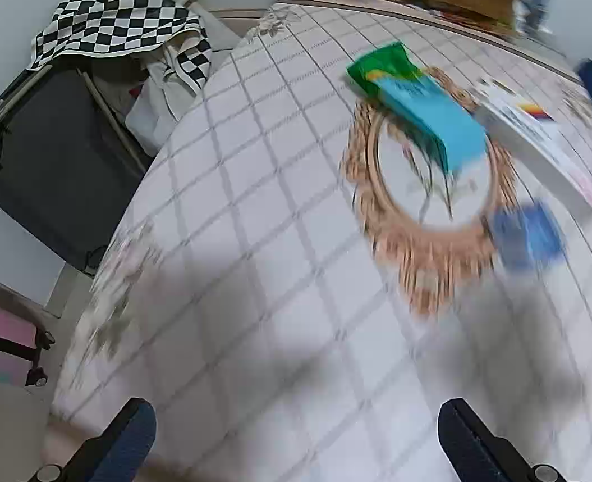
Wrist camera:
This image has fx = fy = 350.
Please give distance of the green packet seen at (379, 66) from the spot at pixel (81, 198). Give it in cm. 94.7 cm
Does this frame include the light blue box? Yes
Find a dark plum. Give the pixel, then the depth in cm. I can't find the dark plum in this picture.
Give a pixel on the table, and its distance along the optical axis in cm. (270, 323), 34.3 cm
